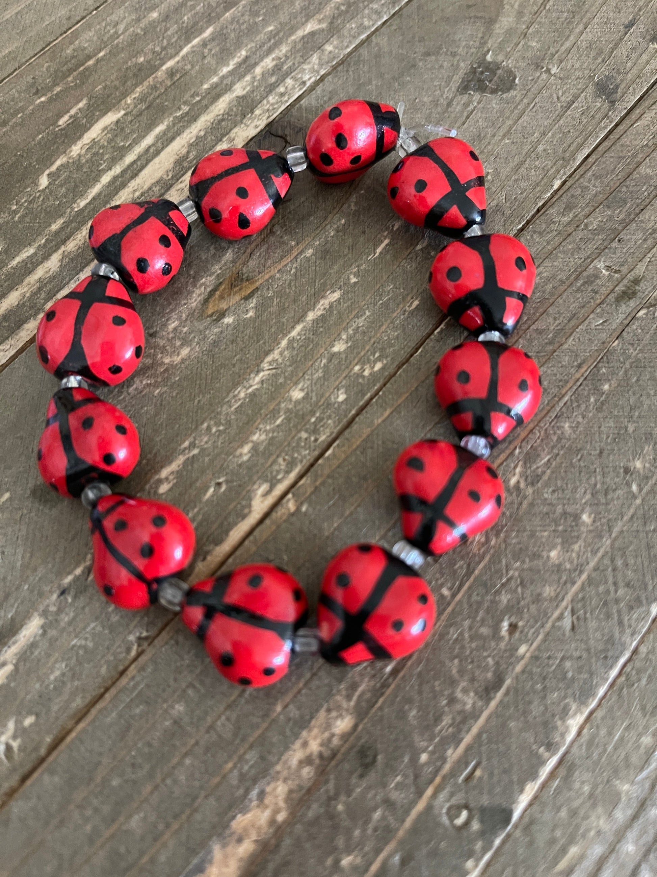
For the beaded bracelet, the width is 0.068m.
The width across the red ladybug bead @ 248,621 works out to 0.016m.
